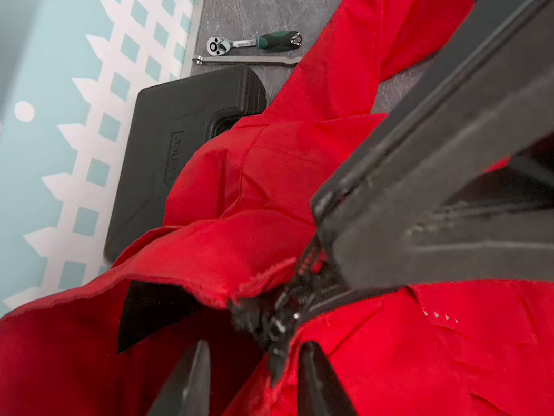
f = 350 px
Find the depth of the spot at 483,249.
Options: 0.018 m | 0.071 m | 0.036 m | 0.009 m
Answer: 0.071 m
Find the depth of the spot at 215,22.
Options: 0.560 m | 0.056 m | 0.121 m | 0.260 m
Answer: 0.560 m
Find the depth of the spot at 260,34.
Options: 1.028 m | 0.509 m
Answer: 0.509 m
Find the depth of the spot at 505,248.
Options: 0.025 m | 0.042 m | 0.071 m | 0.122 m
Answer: 0.071 m
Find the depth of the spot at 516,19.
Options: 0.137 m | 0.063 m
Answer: 0.063 m
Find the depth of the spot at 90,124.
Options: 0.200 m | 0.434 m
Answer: 0.434 m
